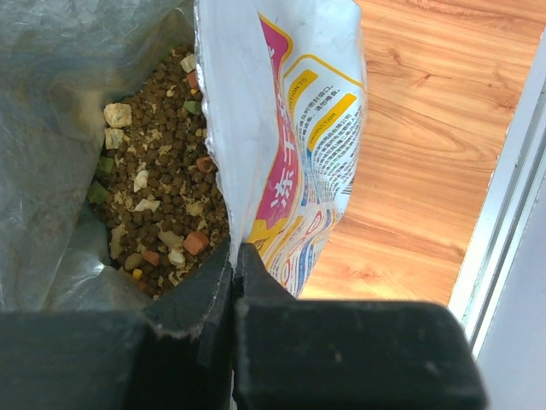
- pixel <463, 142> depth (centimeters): 41.1
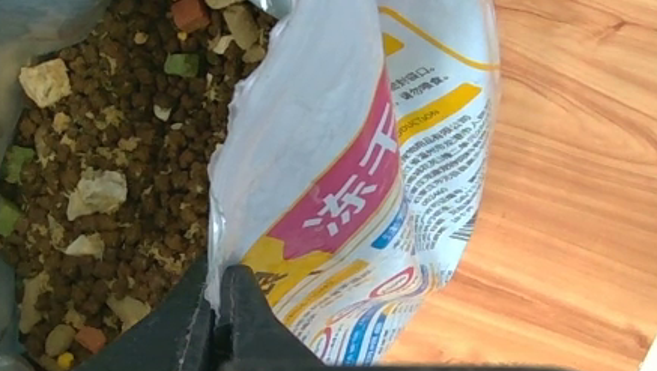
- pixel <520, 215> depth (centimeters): 41.5
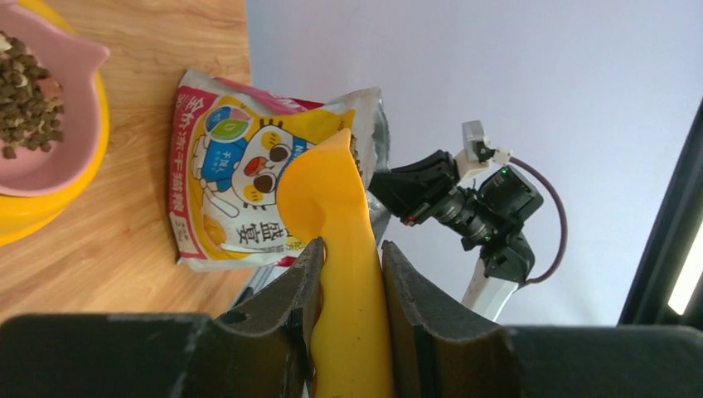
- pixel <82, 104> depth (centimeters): 30.0
